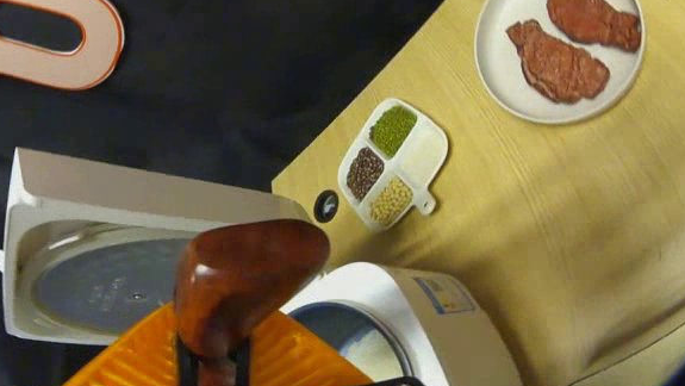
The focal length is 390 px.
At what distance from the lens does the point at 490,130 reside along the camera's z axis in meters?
0.412

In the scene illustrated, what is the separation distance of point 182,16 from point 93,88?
211 millimetres

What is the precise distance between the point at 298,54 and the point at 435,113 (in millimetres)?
250

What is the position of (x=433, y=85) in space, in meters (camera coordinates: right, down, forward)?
(0.130, -0.155, 0.494)

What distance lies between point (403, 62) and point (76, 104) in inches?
21.32

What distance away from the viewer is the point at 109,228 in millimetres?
158

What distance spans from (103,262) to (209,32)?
0.449m

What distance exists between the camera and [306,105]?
2.203 ft

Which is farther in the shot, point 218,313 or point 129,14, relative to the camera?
point 129,14

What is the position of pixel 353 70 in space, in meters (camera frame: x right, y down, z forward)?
(0.027, -0.232, 0.629)

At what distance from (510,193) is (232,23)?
45.2 centimetres

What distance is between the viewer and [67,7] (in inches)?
14.65

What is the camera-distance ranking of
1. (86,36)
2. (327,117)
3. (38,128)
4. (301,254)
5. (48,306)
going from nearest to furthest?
1. (301,254)
2. (48,306)
3. (86,36)
4. (38,128)
5. (327,117)

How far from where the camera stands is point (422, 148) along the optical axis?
1.560 ft

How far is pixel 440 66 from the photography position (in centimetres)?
48.7

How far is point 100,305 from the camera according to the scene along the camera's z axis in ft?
0.718

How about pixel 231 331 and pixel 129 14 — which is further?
pixel 129 14

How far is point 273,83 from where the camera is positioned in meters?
0.606

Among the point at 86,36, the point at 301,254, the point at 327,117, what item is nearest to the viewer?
the point at 301,254

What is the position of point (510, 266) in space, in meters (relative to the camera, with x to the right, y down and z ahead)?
(0.175, 0.088, 0.353)

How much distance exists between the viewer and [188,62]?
52.1 centimetres

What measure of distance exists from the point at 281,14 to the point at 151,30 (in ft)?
0.649

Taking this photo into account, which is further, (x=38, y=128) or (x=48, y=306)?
(x=38, y=128)
